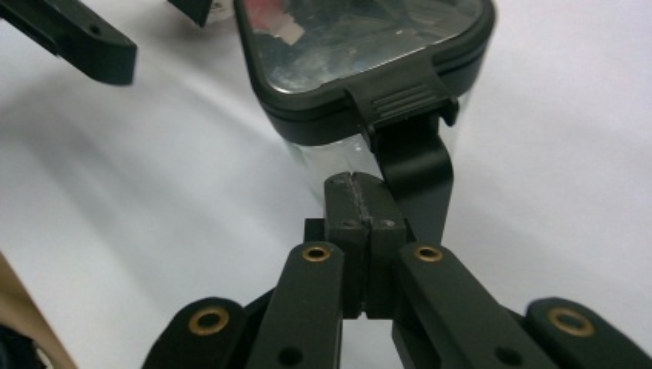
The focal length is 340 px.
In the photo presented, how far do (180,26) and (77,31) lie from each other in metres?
0.181

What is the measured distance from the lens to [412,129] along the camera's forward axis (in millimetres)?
78

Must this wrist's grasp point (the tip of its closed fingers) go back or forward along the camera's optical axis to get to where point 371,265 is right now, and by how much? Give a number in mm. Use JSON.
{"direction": "back", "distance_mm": 37}

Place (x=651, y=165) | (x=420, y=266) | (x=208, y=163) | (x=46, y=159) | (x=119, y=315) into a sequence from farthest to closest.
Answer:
(x=46, y=159) > (x=208, y=163) > (x=119, y=315) > (x=651, y=165) > (x=420, y=266)

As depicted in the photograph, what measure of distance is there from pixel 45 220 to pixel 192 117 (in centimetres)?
11.2

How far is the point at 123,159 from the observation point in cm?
21.6

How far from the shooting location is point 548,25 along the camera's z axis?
19.1 centimetres

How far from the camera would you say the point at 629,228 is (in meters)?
0.136

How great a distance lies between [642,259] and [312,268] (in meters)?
0.143

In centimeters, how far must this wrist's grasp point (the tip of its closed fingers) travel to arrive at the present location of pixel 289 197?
7.0

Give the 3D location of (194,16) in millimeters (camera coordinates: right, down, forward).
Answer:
(-60, -77, 153)

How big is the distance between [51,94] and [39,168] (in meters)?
0.071

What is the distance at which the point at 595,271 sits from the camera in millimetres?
132

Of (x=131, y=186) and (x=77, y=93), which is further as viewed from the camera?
(x=77, y=93)

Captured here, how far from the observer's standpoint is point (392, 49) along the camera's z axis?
0.323ft

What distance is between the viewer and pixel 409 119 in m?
0.076

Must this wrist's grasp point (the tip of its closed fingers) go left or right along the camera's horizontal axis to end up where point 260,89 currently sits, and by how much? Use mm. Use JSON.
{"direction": "left", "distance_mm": 29}

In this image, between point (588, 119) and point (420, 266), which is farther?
point (588, 119)

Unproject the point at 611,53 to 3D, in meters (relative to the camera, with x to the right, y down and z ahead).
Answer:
(0.150, -0.069, 0.174)

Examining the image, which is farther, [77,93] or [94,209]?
[77,93]

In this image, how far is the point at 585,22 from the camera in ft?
0.611

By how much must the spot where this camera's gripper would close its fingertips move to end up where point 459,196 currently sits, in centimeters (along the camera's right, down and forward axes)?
(5.4, -0.1, 4.5)

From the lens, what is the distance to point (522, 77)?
0.588 feet

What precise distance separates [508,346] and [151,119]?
0.786 feet

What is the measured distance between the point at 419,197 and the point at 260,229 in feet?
0.356

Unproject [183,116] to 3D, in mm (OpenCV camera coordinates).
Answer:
(-94, -45, 221)

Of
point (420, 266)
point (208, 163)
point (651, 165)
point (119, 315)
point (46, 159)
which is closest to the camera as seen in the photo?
point (420, 266)
